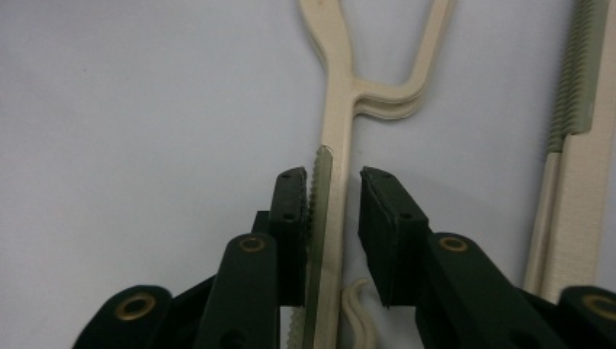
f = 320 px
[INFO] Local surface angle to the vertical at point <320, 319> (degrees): 89
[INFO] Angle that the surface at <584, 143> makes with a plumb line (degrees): 81
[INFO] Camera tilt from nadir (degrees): 19
